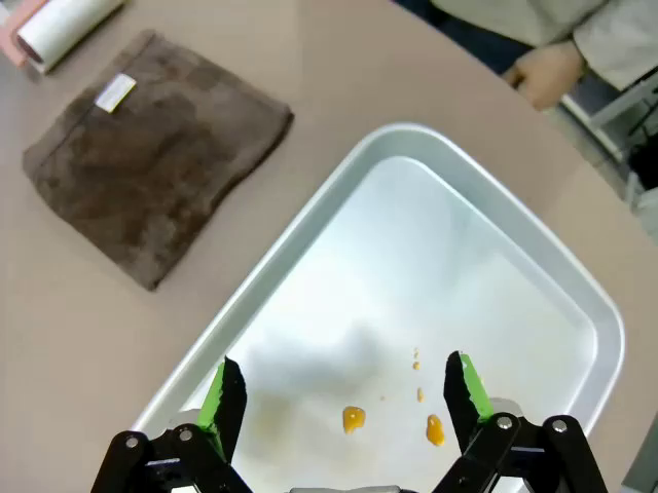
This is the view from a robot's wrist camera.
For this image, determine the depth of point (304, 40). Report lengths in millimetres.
287 millimetres
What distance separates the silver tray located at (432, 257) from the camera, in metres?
0.266 metres
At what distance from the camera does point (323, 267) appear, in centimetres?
25.2 centimetres
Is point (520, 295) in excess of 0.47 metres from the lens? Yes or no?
no
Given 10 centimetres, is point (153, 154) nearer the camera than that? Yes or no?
no
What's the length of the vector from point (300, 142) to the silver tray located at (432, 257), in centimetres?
12.8 centimetres
